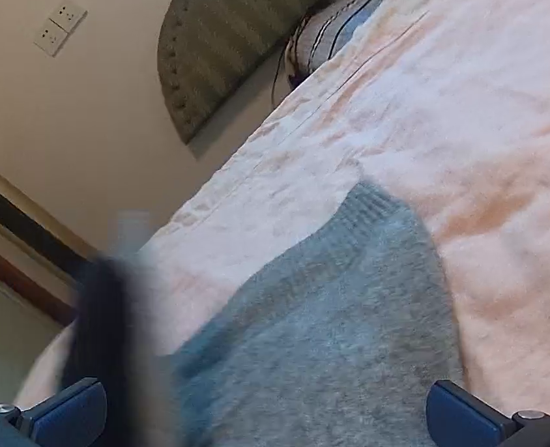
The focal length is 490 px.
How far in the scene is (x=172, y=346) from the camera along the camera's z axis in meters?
0.365

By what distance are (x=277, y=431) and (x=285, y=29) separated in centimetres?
123.0

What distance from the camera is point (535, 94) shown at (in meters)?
0.205

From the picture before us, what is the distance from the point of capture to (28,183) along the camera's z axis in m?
1.356

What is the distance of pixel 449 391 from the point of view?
10.8cm

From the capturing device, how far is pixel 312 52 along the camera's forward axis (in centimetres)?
93.1

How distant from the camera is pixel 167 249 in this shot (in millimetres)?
576

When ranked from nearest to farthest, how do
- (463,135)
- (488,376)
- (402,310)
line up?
(488,376) < (402,310) < (463,135)

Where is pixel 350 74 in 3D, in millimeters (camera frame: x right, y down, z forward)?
(74, -149, 464)

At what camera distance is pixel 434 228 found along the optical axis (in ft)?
0.670

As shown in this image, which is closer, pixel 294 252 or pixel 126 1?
pixel 294 252

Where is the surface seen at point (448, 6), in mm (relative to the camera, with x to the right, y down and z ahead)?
(151, -194, 378)

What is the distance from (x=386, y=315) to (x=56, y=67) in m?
1.360

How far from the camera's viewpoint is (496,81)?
24.2 centimetres

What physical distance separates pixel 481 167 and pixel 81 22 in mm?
1324

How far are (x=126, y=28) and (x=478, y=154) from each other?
126.0cm

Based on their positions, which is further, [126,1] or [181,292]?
[126,1]
